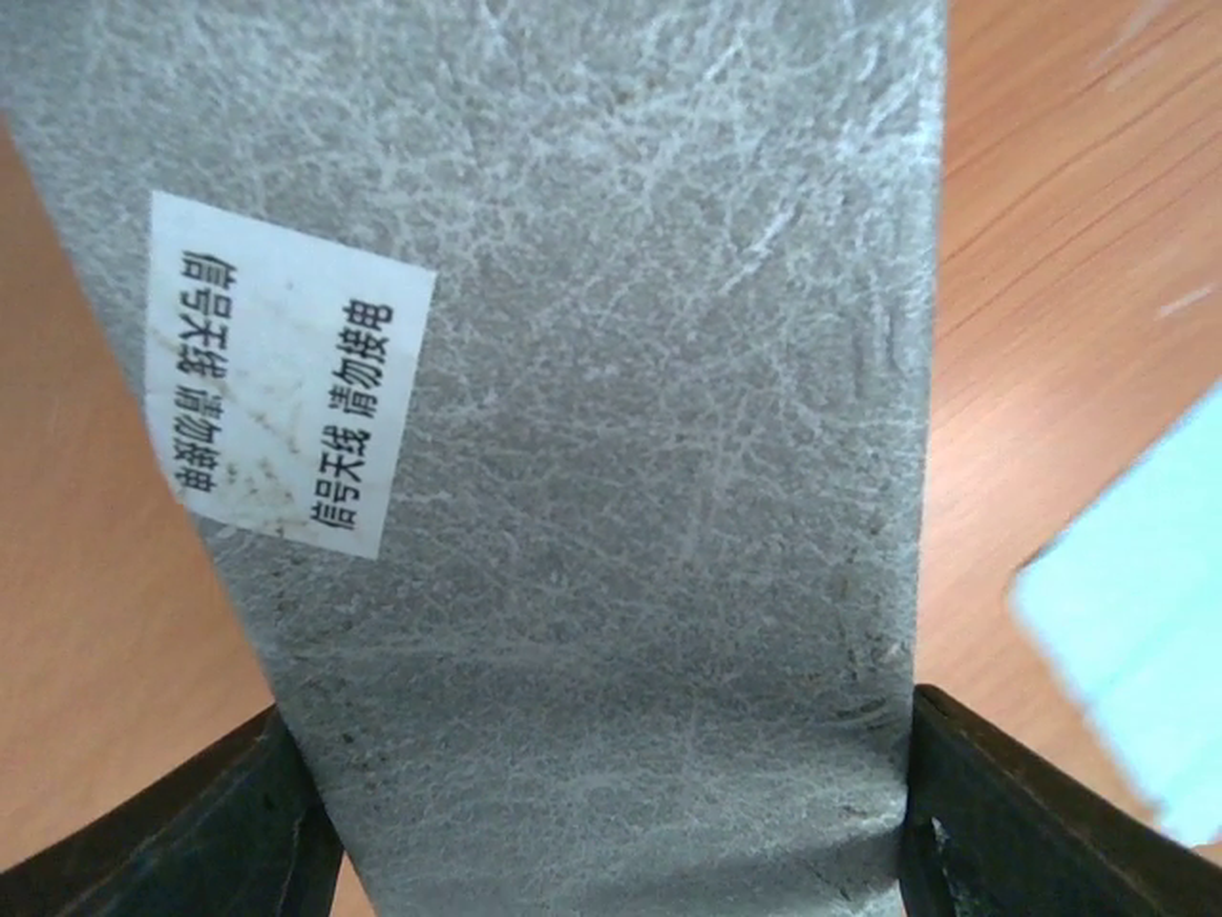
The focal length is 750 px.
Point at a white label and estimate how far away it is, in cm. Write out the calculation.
Position in the image: (281, 348)
Opposite edges: (147, 350), (407, 406)
Size in pixels = √((407 - 147)² + (406 - 350)²) = 266 px
Physical size ≈ 2.2 cm
Depth = focal length · physical size / size in pixels = 750 · 2.2 / 266 = 6.2 cm
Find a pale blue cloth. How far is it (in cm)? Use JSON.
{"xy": [1121, 600], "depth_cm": 25.8}
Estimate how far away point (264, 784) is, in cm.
7.6
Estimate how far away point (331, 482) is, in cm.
7.0
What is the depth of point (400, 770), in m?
0.083
